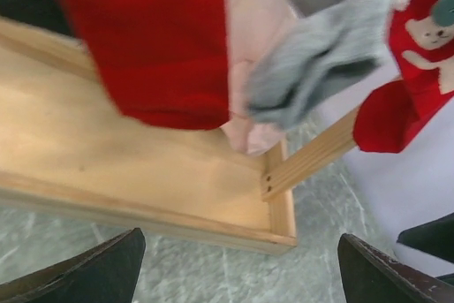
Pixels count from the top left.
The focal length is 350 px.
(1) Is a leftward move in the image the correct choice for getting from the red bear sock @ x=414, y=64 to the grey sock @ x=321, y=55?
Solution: Yes.
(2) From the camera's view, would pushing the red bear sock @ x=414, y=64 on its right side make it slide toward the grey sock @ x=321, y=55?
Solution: Yes.
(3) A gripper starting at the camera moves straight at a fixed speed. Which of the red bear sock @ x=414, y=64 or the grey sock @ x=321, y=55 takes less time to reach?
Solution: The grey sock.
